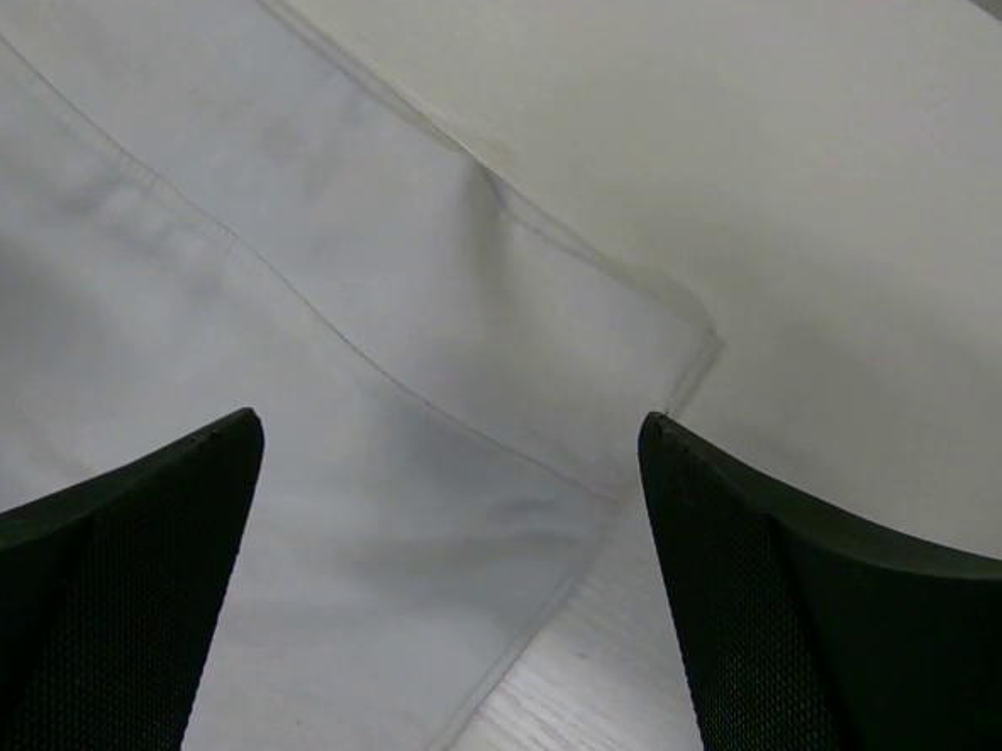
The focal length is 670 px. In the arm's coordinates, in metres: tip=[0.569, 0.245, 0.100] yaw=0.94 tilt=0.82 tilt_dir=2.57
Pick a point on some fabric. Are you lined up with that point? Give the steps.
Fabric: pixel (178, 226)
Where the gripper would land if lowered straight down: (471, 385)
Offset right in the picture ≈ -0.101 m
Offset up in the picture ≈ 0.053 m
Picture right, in the arm's axes = (cos(yaw), sin(yaw)) = (cos(0.94), sin(0.94)) = (0.590, 0.808)
Picture up, in the arm's axes = (-sin(yaw), cos(yaw)) = (-0.808, 0.590)
Move = offset right × picture right + offset up × picture up = -0.101 × (0.590, 0.808) + 0.053 × (-0.808, 0.590) = (-0.102, -0.050) m
New position = tip + move = (0.569, 0.245) + (-0.102, -0.050) = (0.467, 0.195) m
Distance to move = √((-0.102)² + (-0.050)²) = 0.114 m
Lined up (within 0.02 m)? 0.114 ≥ 0.02, so no
